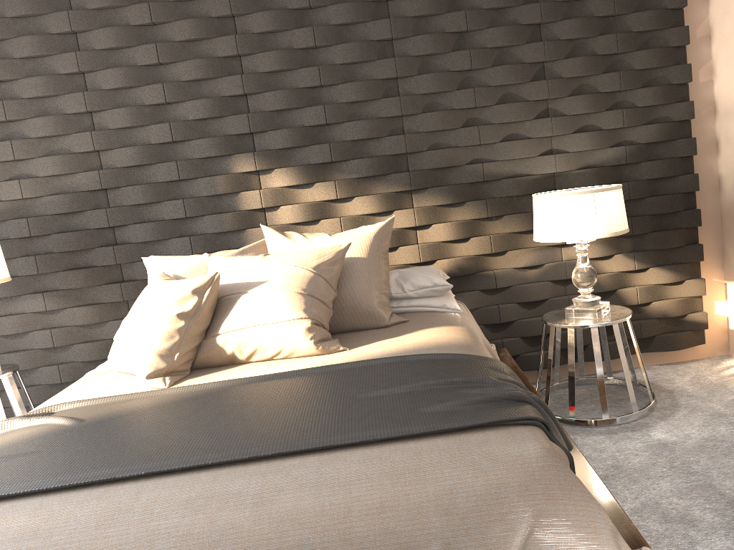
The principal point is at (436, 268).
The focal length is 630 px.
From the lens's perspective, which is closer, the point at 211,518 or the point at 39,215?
the point at 211,518

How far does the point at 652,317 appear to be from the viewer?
3.63m

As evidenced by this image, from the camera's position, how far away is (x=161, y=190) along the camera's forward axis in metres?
3.32

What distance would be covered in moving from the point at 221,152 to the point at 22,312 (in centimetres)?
137

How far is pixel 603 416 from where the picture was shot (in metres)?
2.96

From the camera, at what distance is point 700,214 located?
140 inches

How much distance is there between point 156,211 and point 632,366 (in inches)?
105

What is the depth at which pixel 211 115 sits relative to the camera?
3.27 m

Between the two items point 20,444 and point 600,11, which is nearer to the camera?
point 20,444

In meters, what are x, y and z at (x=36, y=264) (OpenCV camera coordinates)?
(-2.09, -0.02, 3.31)

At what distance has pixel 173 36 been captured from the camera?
3235 mm

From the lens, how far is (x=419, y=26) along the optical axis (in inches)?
131

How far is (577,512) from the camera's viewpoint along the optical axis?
1412 millimetres

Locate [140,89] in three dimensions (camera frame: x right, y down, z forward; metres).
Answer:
(-1.53, -0.93, 3.26)

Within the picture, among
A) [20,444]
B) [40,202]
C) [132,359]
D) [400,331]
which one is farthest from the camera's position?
[40,202]

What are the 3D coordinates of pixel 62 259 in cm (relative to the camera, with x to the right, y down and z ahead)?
(-198, -5, 333)

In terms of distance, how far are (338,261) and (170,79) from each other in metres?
1.50

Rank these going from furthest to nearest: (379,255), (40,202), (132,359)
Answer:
1. (40,202)
2. (379,255)
3. (132,359)

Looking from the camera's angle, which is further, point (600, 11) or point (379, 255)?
point (600, 11)

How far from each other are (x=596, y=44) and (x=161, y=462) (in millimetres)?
2940

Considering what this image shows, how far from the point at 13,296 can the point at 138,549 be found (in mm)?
2601

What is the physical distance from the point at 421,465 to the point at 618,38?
274cm

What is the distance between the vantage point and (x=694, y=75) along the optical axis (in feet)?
11.6
